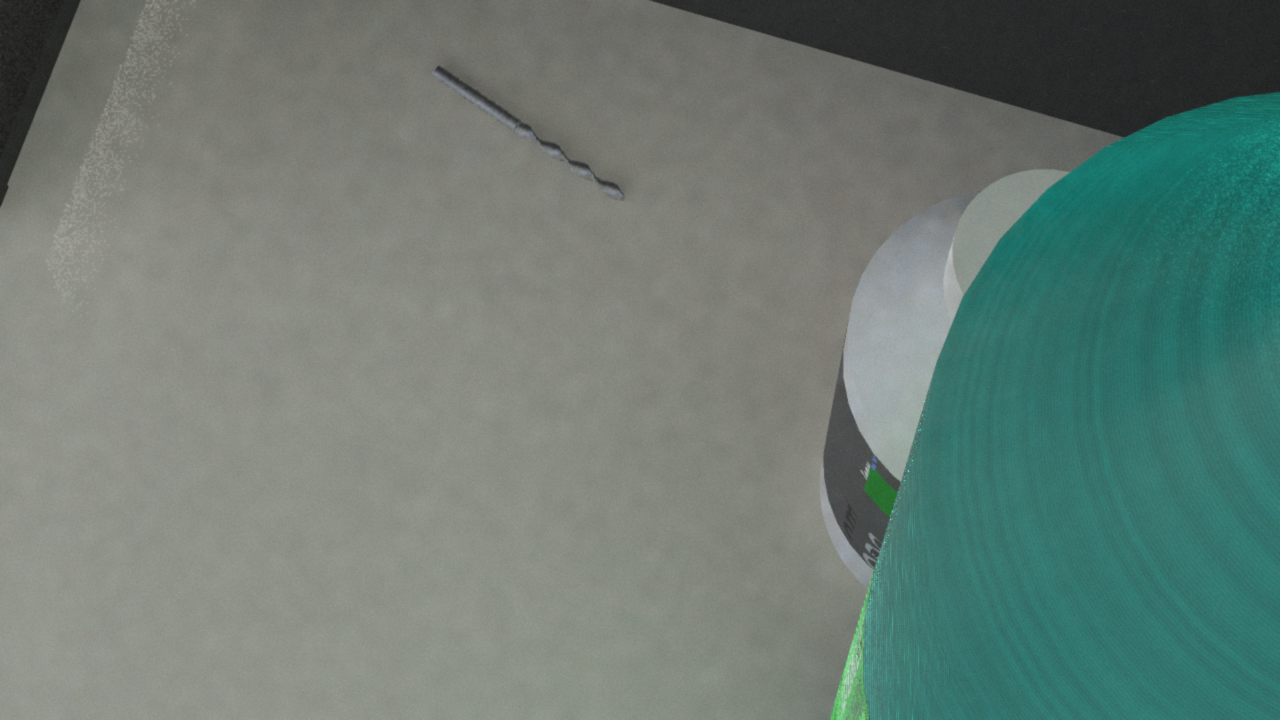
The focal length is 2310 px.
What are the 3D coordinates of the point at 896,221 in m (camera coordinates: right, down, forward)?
(0.055, -0.030, 0.493)

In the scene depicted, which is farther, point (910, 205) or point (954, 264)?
point (910, 205)

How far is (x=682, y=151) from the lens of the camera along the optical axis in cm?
50.0

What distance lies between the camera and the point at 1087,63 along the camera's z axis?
0.48 metres

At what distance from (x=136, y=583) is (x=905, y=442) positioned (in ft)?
0.56

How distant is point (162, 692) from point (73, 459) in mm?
53

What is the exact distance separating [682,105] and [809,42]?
3.1cm

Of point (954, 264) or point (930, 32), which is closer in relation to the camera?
point (954, 264)

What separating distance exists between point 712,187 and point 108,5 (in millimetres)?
141

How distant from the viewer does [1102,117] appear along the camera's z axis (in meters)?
0.49

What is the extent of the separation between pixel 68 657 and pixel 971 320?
0.28 metres

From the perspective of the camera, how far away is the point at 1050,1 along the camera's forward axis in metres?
0.46

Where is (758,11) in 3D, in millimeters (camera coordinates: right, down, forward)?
(26, -75, 501)

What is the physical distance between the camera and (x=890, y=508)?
16.27 inches

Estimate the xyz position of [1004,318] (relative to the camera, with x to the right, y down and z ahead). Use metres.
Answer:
(0.036, -0.004, 0.226)

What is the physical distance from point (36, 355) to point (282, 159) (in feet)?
0.22

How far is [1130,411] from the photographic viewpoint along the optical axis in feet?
0.66

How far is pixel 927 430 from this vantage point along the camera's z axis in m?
0.23

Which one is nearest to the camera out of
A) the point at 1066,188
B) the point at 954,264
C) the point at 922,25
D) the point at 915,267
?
the point at 1066,188

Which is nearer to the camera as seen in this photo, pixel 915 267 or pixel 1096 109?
pixel 915 267

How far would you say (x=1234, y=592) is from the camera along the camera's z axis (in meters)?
0.20

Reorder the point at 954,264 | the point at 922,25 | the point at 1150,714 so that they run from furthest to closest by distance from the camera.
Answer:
the point at 922,25 → the point at 954,264 → the point at 1150,714

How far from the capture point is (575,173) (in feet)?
1.63
